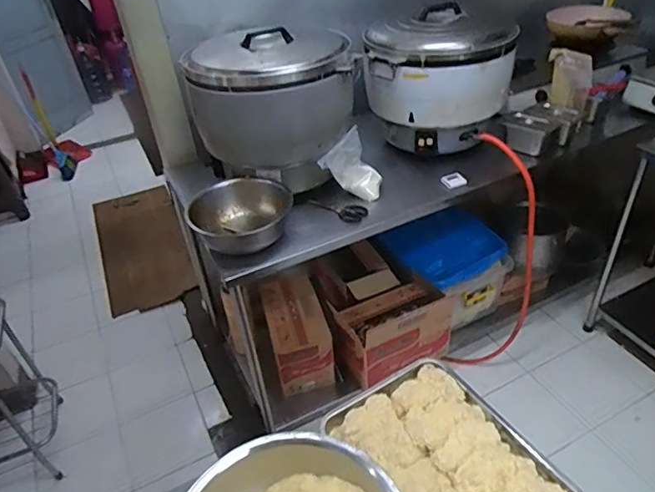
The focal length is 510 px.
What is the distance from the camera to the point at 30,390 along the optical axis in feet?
6.287

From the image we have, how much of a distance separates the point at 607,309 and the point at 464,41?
4.040ft

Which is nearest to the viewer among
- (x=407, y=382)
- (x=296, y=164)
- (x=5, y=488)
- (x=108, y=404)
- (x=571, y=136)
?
(x=407, y=382)

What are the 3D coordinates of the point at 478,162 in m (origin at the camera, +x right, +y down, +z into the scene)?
(0.470, -0.259, 1.580)

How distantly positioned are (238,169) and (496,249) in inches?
36.97

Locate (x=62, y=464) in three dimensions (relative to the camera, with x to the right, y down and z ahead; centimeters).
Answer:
(-93.5, 77.3, 179.8)

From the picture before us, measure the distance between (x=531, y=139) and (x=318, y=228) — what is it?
2.394 feet

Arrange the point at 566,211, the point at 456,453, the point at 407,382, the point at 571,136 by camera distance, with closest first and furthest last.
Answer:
the point at 456,453 < the point at 407,382 < the point at 571,136 < the point at 566,211

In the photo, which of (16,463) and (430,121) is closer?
(430,121)

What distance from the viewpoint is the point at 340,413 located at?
92.8cm

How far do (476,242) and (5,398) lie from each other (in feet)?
5.965

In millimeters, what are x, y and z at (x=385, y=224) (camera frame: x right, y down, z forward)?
(155, -58, 1364)

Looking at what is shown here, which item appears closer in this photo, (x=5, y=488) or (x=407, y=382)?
(x=407, y=382)

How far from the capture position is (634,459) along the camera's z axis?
157.6 cm

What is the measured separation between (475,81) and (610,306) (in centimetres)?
111.0

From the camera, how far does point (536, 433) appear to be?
1689 millimetres

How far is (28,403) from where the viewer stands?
193.3 centimetres

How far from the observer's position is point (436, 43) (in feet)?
4.516

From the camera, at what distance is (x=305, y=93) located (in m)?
1.291

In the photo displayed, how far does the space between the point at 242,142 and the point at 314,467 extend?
0.864m

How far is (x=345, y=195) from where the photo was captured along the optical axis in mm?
1470

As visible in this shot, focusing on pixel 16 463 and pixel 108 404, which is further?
pixel 108 404

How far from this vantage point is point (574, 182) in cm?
214.8
